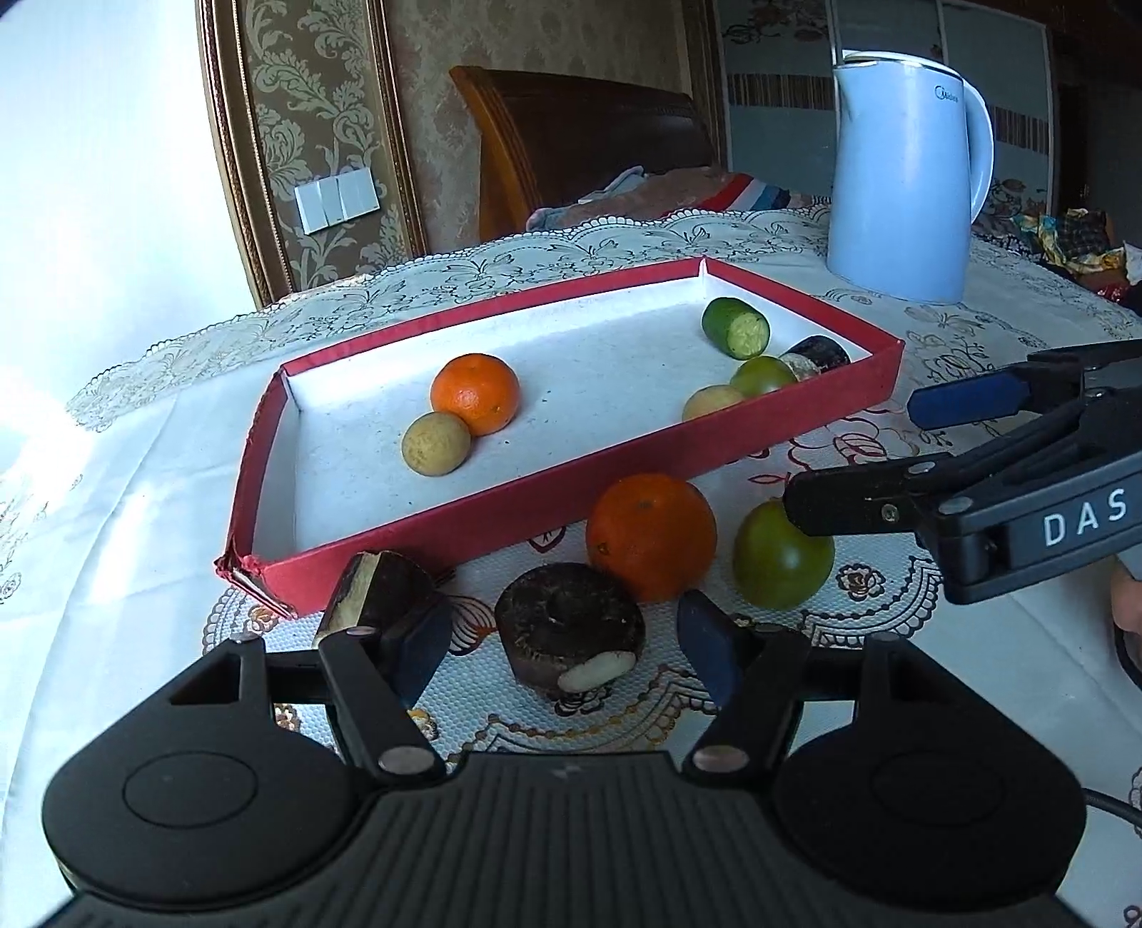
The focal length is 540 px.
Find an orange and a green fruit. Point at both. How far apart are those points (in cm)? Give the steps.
Orange: pixel (652, 530), depth ~ 16.3 cm
Green fruit: pixel (783, 565), depth ~ 15.2 cm
Difference in the image plane ~ 4.1 cm
Depth difference = 16.3 - 15.2 = 1.1 cm
Total distance = sqrt(difference in the image plane**2 + depth difference**2) = sqrt(4.1**2 + 1.1**2) = 4.2 cm
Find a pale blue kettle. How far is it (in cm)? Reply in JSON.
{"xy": [913, 143], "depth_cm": 31.8}
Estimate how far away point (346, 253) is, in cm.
86.6
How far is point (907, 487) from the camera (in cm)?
10.6
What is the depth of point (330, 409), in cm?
30.9
